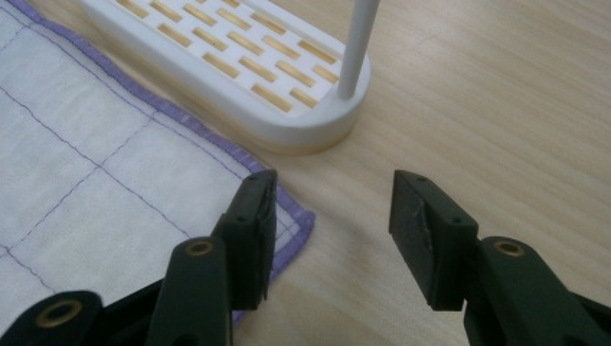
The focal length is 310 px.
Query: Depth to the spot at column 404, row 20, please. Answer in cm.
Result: 18.7
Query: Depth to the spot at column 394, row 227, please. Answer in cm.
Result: 10.2
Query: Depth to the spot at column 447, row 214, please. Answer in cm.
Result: 7.4
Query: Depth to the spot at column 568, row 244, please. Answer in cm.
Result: 13.7
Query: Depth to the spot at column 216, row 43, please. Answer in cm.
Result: 15.8
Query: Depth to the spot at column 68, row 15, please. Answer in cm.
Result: 17.7
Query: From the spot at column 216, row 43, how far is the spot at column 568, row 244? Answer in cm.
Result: 18.9
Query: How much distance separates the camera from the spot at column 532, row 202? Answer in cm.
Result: 14.4
